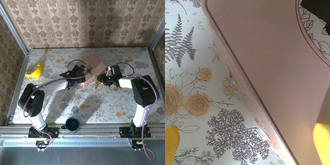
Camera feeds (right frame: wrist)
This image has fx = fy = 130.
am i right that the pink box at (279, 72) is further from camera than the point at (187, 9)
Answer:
no
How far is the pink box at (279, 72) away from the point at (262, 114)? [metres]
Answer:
0.03
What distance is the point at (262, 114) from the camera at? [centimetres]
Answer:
10
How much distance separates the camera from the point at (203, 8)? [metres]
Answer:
0.10
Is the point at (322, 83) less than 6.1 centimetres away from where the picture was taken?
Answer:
no
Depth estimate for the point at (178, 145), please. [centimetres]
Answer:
16
